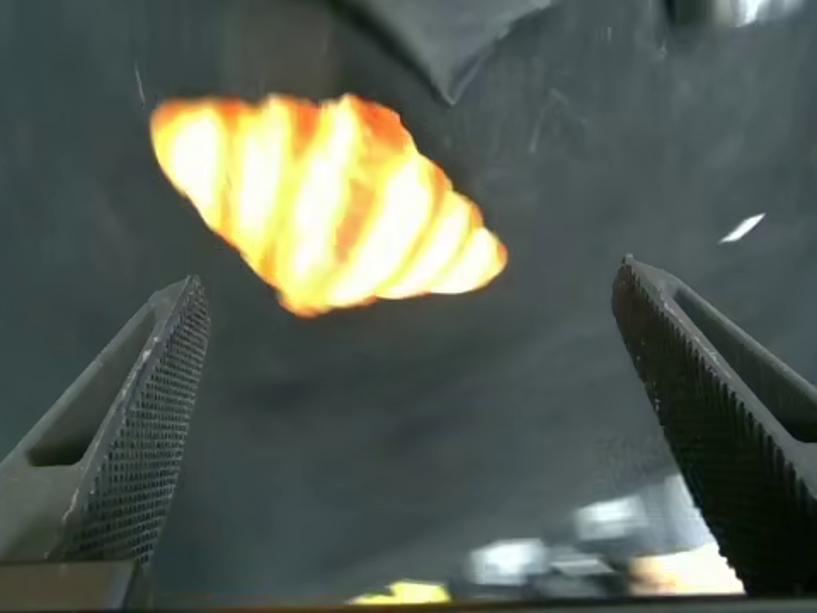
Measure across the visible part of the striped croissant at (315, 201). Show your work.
Actual size ≈ 7.8 cm
Endpoints: (246, 262), (403, 126)
Size in the image = √((403 − 246)² + (262 − 126)²) = 208 px
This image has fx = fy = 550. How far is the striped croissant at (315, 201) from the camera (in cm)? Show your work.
Depth = focal length × actual size / size in the image = 550 × 7.8 / 208 = 20.6 cm
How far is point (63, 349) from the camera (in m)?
0.22
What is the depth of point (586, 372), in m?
0.34
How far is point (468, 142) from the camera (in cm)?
24.9
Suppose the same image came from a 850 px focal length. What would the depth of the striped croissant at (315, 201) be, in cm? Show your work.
Depth = focal length × actual size / size in the image = 850 × 7.8 / 208 = 31.9 cm
